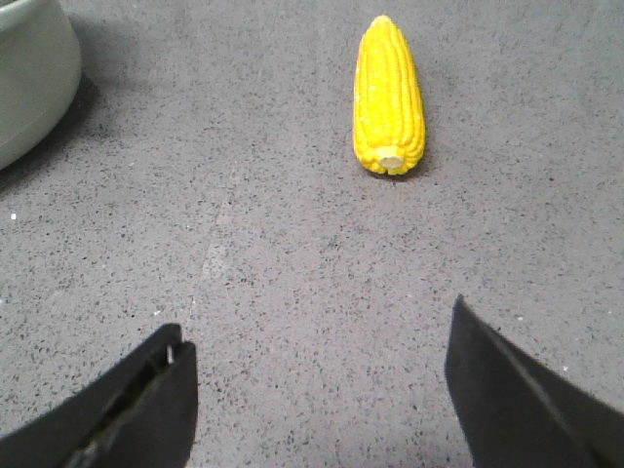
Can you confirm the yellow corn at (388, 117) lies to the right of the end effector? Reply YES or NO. YES
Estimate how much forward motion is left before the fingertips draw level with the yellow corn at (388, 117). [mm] About 244 mm, forward only.
